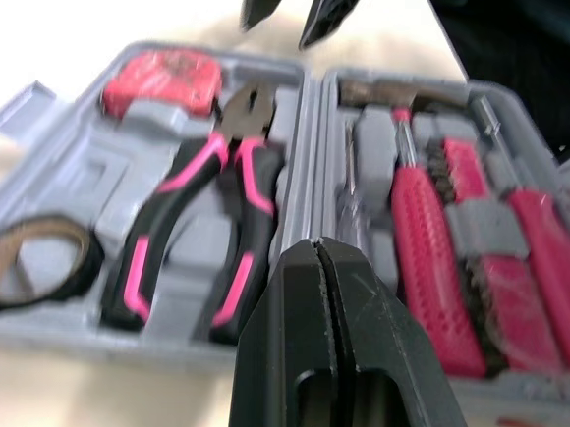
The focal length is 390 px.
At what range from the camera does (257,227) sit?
0.154 m

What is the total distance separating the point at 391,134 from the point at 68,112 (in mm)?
168

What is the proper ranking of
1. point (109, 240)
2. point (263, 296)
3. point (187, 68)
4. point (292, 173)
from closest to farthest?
point (263, 296), point (109, 240), point (292, 173), point (187, 68)

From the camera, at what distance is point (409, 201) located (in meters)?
0.170

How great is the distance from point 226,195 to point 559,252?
142mm

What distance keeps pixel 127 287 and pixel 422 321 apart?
102 mm

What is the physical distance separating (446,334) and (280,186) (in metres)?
0.086

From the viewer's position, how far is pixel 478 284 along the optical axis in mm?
147

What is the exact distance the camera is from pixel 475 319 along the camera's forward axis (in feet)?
0.455

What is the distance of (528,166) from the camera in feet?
0.666

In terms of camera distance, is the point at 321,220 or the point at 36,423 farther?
the point at 321,220

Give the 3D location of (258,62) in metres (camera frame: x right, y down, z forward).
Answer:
(-0.016, -0.096, 0.244)

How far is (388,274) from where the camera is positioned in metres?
0.151

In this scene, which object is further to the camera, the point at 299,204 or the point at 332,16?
the point at 332,16

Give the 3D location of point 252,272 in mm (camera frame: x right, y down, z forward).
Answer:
(-11, 21, 137)

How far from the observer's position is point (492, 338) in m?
0.132

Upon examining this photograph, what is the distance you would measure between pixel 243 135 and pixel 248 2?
129 millimetres

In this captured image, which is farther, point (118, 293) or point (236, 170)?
point (236, 170)

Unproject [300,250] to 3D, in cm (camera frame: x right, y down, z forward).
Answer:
(0.3, 0.8, 8.5)

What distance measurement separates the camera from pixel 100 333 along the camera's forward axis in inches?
5.00

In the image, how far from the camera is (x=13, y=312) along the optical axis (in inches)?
5.00

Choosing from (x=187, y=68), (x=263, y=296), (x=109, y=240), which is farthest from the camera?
(x=187, y=68)

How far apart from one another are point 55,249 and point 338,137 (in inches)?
5.47
